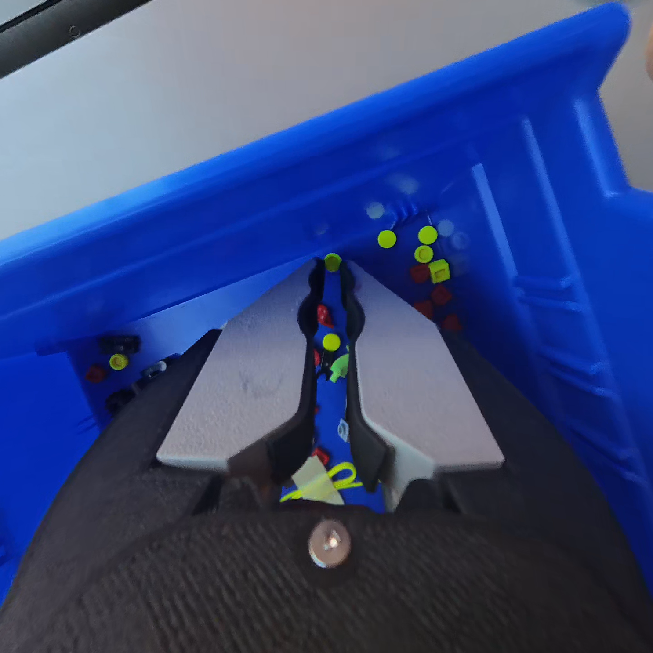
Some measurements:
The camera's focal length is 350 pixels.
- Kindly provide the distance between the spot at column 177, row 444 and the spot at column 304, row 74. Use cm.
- 15.8 centimeters or so.
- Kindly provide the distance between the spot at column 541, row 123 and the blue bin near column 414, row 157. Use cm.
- 2.8 centimeters or so.
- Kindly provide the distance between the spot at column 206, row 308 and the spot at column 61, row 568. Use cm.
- 12.2 centimeters or so.
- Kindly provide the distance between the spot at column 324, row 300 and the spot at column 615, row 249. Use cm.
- 11.1 centimeters or so.
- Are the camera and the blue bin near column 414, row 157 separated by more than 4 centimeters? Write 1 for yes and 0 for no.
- 1
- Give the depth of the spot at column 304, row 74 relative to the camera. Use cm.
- 14.9 centimeters from the camera.
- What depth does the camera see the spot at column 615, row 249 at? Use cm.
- It's roughly 7.1 centimeters from the lens.
